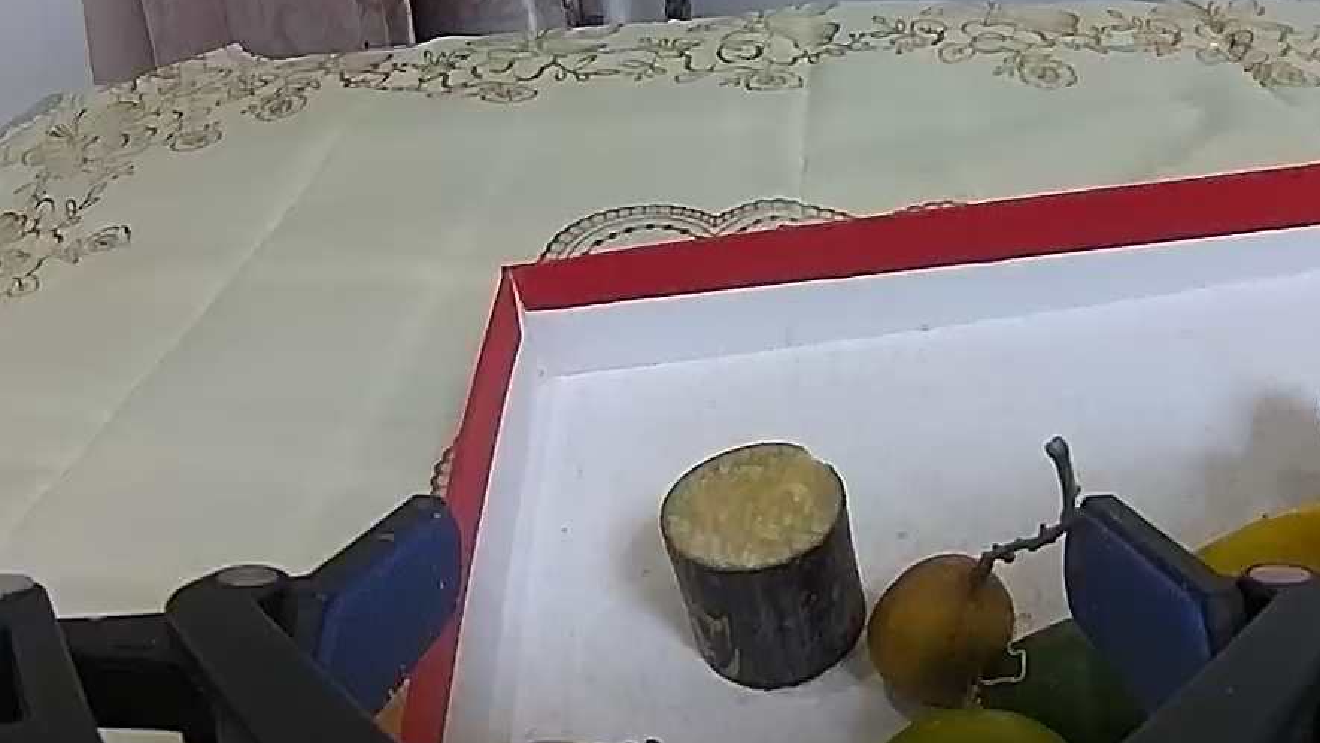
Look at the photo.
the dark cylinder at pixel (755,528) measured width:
1.3 inches
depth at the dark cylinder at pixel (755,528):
7.6 inches
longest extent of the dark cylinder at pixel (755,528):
1.8 inches
